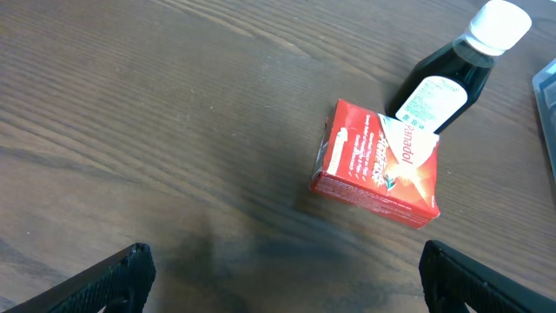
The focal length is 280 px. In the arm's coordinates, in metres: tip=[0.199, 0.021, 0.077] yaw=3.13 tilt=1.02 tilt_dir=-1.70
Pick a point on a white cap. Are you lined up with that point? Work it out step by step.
White cap: at (500, 23)
Where the gripper would land, going straight down: (249, 289)
Gap right in the picture ~ 0.134 m
Gap up in the picture ~ 0.142 m
Picture right, in the arm's axes = (cos(yaw), sin(yaw)) = (cos(3.13), sin(3.13)) = (-1.000, 0.012)
Picture up, in the arm's axes = (-sin(yaw), cos(yaw)) = (-0.012, -1.000)
Move = gap right * picture right + gap up * picture up = 0.134 * (-1.000, 0.012) + 0.142 * (-0.012, -1.000) = (-0.136, -0.140) m
Target = tip + move = (0.199, 0.021) + (-0.136, -0.140) = (0.063, -0.119) m
Length of the move = sqrt((-0.136)**2 + (-0.140)**2) = 0.195 m
Lined up (within 0.02 m)? 0.195 >= 0.02, so no
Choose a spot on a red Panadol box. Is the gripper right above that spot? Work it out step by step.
Red Panadol box: at (375, 169)
Where the gripper would land, going straight down: (249, 289)
Gap right in the picture ~ 0.078 m
Gap up in the picture ~ 0.074 m
Picture right, in the arm's axes = (cos(yaw), sin(yaw)) = (cos(3.13), sin(3.13)) = (-1.000, 0.012)
Picture up, in the arm's axes = (-sin(yaw), cos(yaw)) = (-0.012, -1.000)
Move = gap right * picture right + gap up * picture up = 0.078 * (-1.000, 0.012) + 0.074 * (-0.012, -1.000) = (-0.079, -0.073) m
Target = tip + move = (0.199, 0.021) + (-0.079, -0.073) = (0.120, -0.052) m
Length of the move = sqrt((-0.079)**2 + (-0.073)**2) = 0.108 m
Lined up (within 0.02 m)? 0.108 >= 0.02, so no
